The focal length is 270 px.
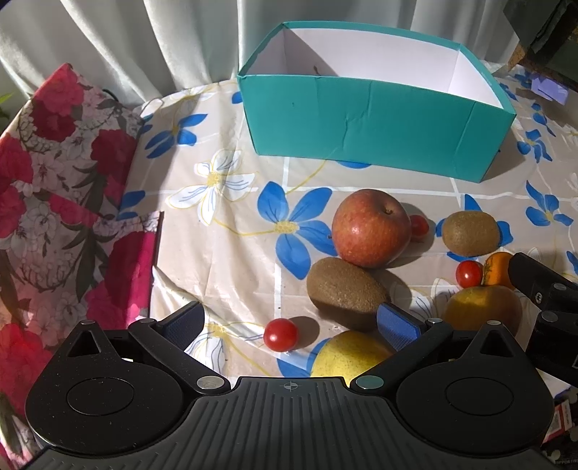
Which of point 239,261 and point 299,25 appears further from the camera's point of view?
point 299,25

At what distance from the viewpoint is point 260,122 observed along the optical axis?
0.266 m

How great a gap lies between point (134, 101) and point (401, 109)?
0.485 metres

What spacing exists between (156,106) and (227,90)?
14.1 cm

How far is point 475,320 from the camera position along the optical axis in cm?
14.3

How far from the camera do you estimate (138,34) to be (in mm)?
312

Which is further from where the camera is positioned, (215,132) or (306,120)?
(215,132)

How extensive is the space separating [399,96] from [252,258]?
0.664 feet

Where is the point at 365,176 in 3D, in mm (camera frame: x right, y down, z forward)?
(84, -68, 286)

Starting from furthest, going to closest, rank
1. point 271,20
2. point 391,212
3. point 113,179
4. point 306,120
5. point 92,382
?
point 271,20 → point 113,179 → point 306,120 → point 391,212 → point 92,382

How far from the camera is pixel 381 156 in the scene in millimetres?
276

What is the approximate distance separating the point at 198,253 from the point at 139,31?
0.410 meters

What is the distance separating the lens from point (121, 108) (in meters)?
0.336

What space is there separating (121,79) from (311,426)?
558mm

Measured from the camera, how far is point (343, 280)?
195mm

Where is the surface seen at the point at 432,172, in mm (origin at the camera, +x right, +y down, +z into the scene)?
(167, -77, 276)

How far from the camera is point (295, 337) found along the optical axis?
195 millimetres

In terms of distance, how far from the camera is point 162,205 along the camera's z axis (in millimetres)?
295

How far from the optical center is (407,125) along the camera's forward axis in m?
0.230

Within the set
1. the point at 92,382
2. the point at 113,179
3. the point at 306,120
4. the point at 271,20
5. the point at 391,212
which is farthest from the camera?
the point at 271,20

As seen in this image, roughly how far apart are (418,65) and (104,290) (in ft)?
1.751

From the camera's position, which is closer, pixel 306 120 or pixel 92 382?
pixel 92 382

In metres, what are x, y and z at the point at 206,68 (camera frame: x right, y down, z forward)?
(-0.146, -0.301, 0.397)
